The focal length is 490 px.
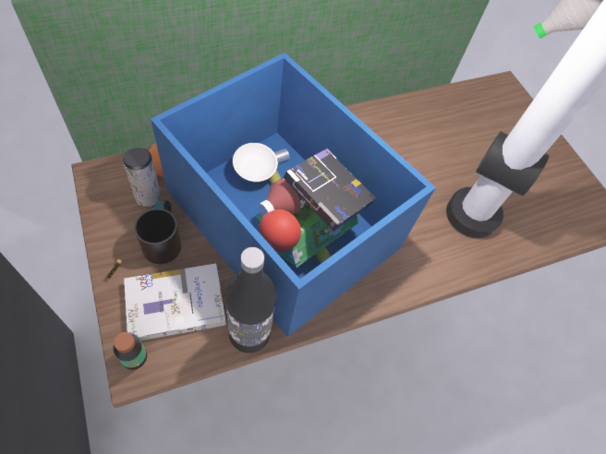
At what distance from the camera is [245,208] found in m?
1.027

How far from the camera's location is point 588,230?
1.094 m

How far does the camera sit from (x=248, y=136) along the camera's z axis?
1.071 m

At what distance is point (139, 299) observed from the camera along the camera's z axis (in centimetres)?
88.5

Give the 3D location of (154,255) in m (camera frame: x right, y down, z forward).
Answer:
(-0.276, 0.052, 0.913)

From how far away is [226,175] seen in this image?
1.064m

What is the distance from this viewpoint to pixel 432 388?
5.947ft

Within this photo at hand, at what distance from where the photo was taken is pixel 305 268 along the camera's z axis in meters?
0.971

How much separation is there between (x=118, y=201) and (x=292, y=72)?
1.443 ft

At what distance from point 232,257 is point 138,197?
24.0cm

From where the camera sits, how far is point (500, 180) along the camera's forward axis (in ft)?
2.985

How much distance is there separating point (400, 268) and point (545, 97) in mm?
408

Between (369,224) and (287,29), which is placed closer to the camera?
(369,224)

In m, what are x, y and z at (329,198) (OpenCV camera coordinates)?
(0.045, -0.048, 0.846)

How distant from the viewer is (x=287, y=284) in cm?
74.1

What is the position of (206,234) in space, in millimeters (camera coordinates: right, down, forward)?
(-190, 15, 966)

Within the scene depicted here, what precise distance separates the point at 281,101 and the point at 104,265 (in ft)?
1.608

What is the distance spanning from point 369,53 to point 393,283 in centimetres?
70.3

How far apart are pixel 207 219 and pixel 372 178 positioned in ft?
1.047
